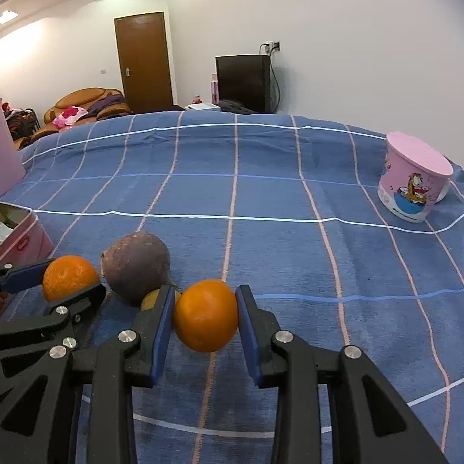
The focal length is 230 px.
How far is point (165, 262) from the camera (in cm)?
15.5
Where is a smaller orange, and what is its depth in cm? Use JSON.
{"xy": [205, 314], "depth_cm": 10.0}
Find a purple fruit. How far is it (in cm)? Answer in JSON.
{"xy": [136, 266], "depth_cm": 14.1}
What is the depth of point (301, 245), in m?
0.190
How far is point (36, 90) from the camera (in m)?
2.750
